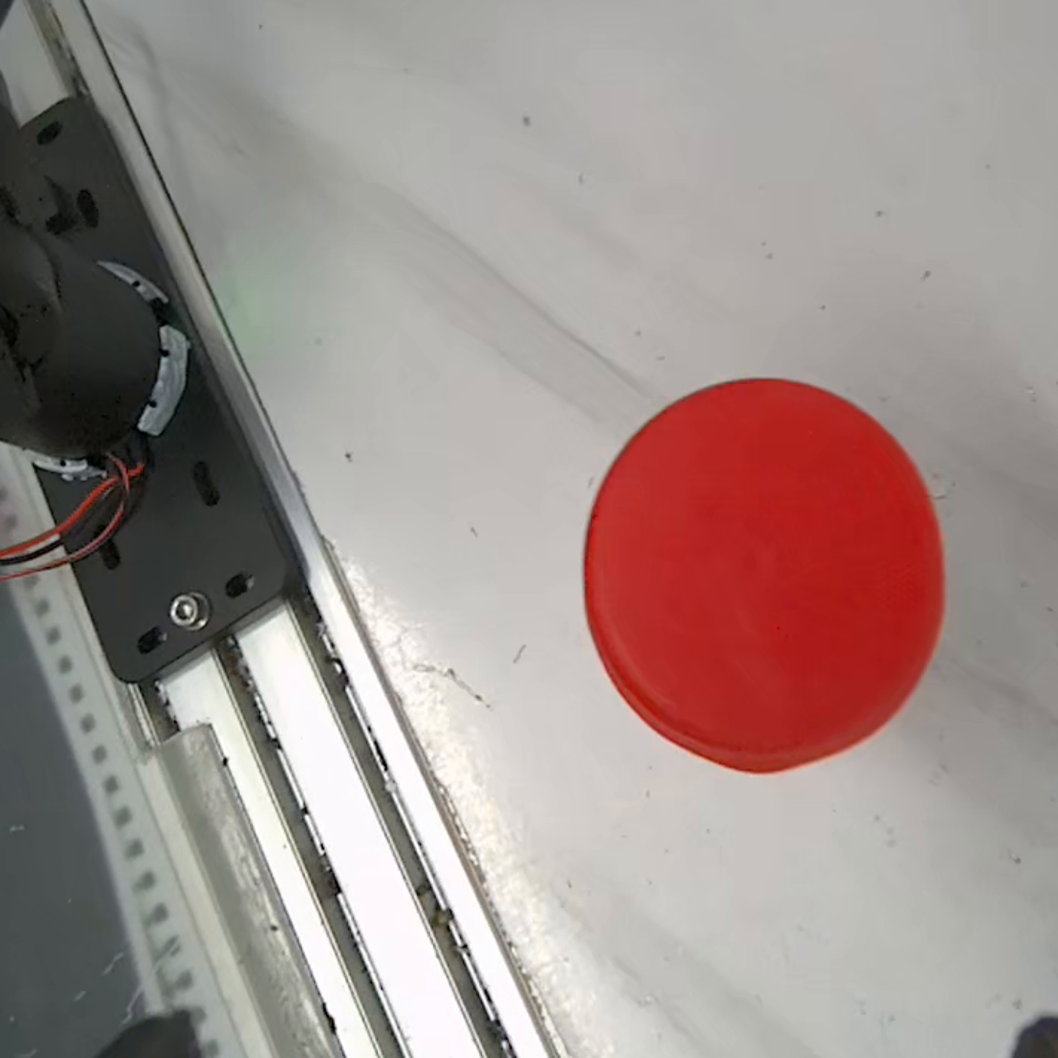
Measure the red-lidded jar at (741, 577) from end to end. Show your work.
Actual size ≈ 6.4 cm
Endpoints: (584, 577), (945, 577)
Size in the image = 945 − 584 = 361 px
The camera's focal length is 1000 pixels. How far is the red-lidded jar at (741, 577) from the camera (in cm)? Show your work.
Distance from the camera = focal length × actual size ÷ size in the image = 1000 × 6.4 ÷ 361 = 17.7 cm
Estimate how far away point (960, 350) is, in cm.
30.7
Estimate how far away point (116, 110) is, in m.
0.377
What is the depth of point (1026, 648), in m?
0.291
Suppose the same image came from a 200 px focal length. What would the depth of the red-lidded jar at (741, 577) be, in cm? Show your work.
Distance from the camera = focal length × actual size ÷ size in the image = 200 × 6.4 ÷ 361 = 3.5 cm
